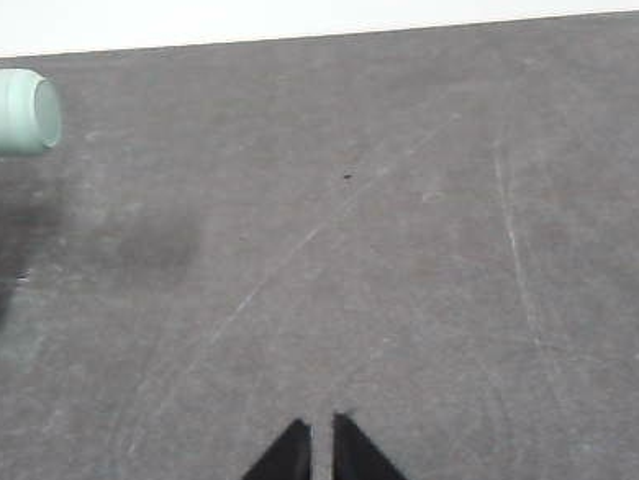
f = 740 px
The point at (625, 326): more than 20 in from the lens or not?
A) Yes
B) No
B) No
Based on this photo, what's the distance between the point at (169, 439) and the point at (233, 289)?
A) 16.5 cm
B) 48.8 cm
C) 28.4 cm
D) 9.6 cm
D) 9.6 cm
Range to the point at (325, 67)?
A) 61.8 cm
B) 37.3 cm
A) 61.8 cm
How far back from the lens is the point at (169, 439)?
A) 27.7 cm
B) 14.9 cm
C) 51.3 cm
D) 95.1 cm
A) 27.7 cm
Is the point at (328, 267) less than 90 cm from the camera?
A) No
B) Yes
B) Yes
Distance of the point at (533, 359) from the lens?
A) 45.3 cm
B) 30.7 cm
B) 30.7 cm
